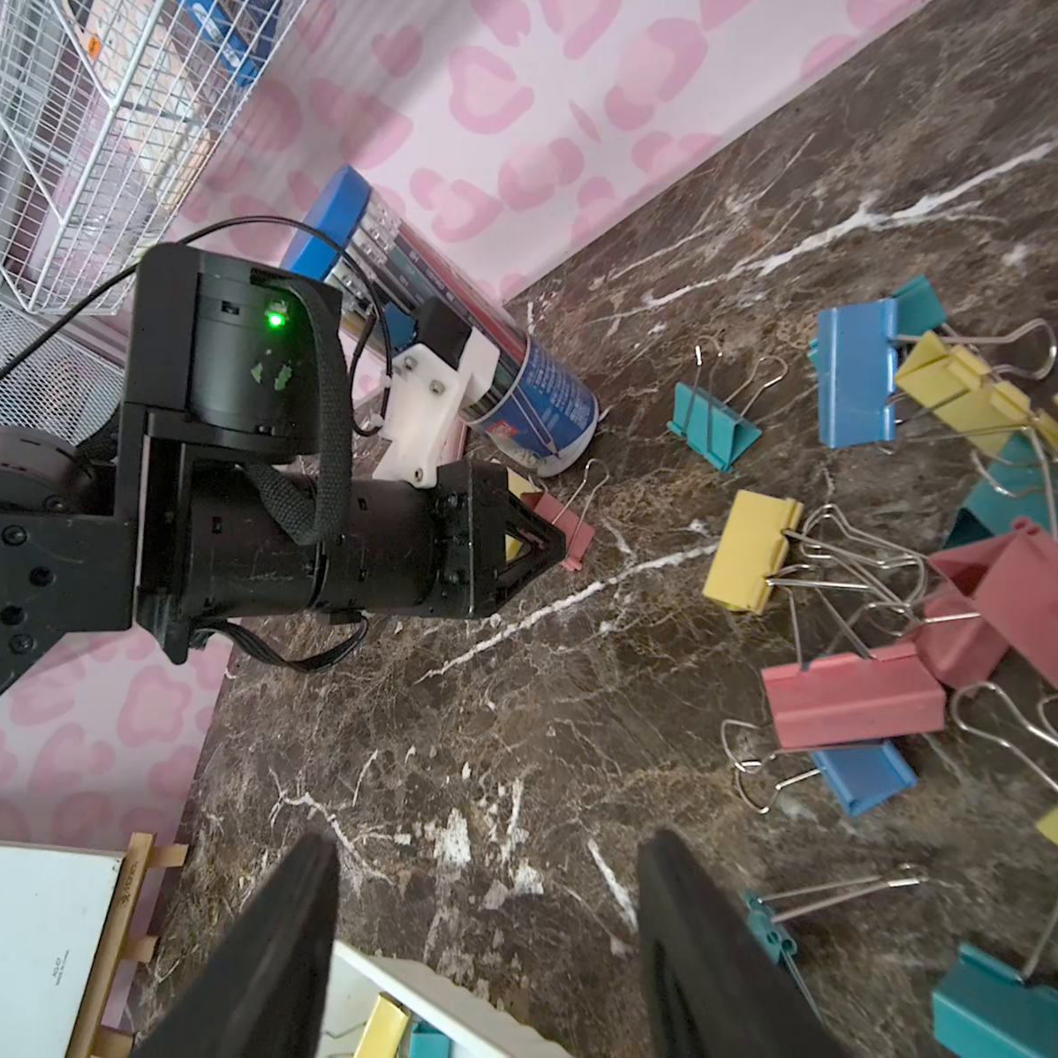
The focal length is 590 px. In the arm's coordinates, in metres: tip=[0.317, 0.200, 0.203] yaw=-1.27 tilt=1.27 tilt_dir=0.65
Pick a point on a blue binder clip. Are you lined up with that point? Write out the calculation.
Blue binder clip: at (857, 357)
Where the gripper would land if lowered straight down: (894, 951)
Offset right in the picture ≈ 0.072 m (measured parallel to the ground, though from here the point appears left of the landing spot)
Offset up in the picture ≈ 0.174 m
Picture right, in the arm's axes = (cos(yaw), sin(yaw)) = (cos(-1.27), sin(-1.27)) = (0.296, -0.955)
Picture up, in the arm's axes = (-sin(yaw), cos(yaw)) = (0.955, 0.296)
Move = offset right × picture right + offset up × picture up = 0.072 × (0.296, -0.955) + 0.174 × (0.955, 0.296) = (0.187, -0.017) m
Goal = tip + move = (0.317, 0.200) + (0.187, -0.017) = (0.504, 0.183) m
Distance to move = √(0.187² + (-0.017)²) = 0.188 m
Lined up (within 0.02 m)? 0.188 ≥ 0.02, so no
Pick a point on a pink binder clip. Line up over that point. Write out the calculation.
Pink binder clip: at (1022, 581)
Where the gripper would land if lowered straight down: (894, 951)
Offset right in the picture ≈ 0.080 m
Offset up in the picture ≈ 0.075 m
Picture right, in the arm's axes = (cos(yaw), sin(yaw)) = (cos(-1.27), sin(-1.27)) = (0.296, -0.955)
Picture up, in the arm's axes = (-sin(yaw), cos(yaw)) = (0.955, 0.296)
Move = offset right × picture right + offset up × picture up = 0.080 × (0.296, -0.955) + 0.075 × (0.955, 0.296) = (0.095, -0.054) m
Goal = tip + move = (0.317, 0.200) + (0.095, -0.054) = (0.412, 0.146) m
Distance to move = √(0.095² + (-0.054)²) = 0.109 m
Lined up already (within 0.02 m)? 0.109 ≥ 0.02, so no
